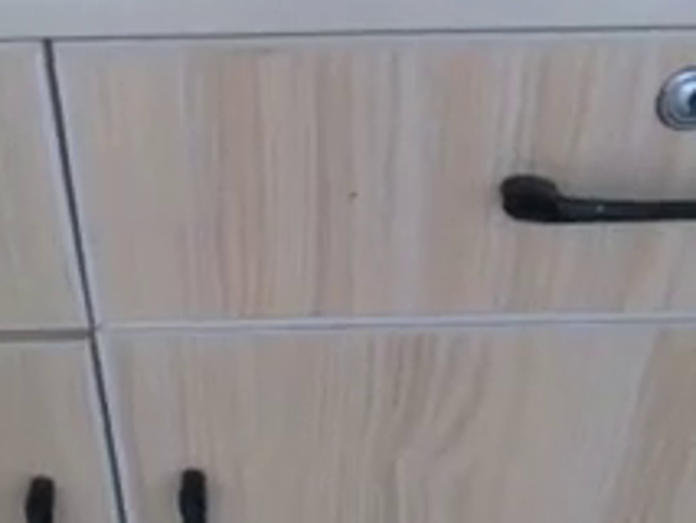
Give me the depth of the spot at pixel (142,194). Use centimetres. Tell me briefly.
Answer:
It's about 40.0 centimetres away.
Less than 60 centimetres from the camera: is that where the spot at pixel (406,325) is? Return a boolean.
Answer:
true
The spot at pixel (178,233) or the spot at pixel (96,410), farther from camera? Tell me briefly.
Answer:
It's the spot at pixel (96,410).
